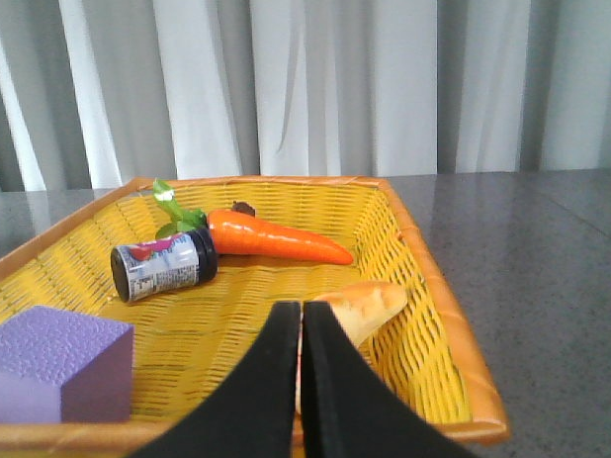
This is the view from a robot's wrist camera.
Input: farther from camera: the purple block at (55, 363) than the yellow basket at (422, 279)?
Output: No.
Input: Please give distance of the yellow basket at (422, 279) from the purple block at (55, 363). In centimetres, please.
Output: 20.8 centimetres.
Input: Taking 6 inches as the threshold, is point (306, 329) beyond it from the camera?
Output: No.
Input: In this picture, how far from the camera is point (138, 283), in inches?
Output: 15.3 inches.
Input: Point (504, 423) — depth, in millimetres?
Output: 182 millimetres.
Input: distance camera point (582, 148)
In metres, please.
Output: 0.756 metres.
